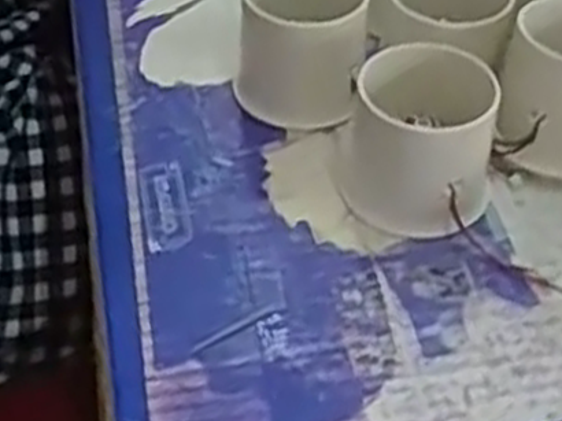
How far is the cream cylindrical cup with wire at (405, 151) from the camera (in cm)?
40.5
